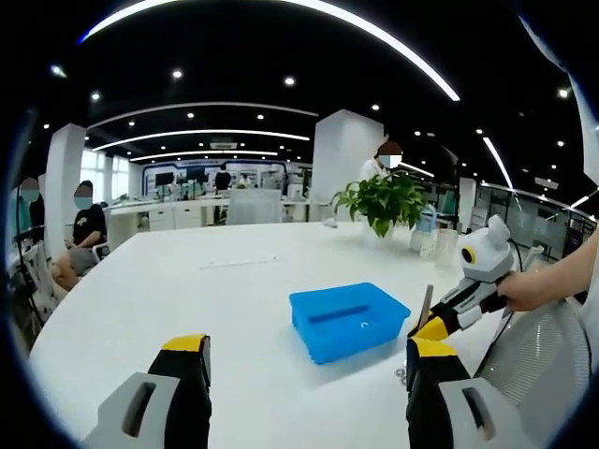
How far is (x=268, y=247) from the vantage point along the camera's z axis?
0.718 m

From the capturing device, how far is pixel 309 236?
92.8cm

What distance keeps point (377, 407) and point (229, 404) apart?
0.169 meters

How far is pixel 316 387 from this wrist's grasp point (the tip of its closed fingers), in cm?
14.2

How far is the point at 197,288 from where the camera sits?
1.277 ft

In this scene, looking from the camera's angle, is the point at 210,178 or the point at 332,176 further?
the point at 210,178

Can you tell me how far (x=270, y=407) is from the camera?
0.529 ft

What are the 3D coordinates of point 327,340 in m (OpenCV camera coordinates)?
(0.020, 0.116, 0.217)

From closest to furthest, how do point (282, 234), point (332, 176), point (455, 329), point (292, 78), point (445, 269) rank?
1. point (455, 329)
2. point (445, 269)
3. point (282, 234)
4. point (292, 78)
5. point (332, 176)

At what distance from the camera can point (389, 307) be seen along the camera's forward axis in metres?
0.316

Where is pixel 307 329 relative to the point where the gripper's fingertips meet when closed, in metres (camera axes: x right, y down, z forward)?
(-0.007, 0.051, 0.122)

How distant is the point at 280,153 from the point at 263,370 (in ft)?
17.441

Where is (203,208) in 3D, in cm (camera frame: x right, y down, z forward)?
(-148.5, -50.0, 243.3)

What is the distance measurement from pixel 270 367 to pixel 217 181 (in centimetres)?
517.5

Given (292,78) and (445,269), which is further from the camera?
(292,78)

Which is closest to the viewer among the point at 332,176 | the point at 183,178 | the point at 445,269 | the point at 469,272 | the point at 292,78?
the point at 469,272

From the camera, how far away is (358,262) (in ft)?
2.065

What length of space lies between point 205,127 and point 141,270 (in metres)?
4.624

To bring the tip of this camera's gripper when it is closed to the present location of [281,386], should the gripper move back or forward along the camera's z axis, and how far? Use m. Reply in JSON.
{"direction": "forward", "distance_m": 0.077}

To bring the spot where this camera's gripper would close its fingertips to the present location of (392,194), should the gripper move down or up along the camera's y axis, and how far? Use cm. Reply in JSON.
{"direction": "up", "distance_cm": 24.7}

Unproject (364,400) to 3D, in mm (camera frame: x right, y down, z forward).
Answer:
(64, 185, 173)

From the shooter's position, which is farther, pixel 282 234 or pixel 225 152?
pixel 225 152

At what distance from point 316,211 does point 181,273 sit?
9.886ft

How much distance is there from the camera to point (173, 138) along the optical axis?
3.739 meters

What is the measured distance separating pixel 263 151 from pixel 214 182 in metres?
1.528

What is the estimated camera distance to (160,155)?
4.006m

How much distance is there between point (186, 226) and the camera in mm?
2173
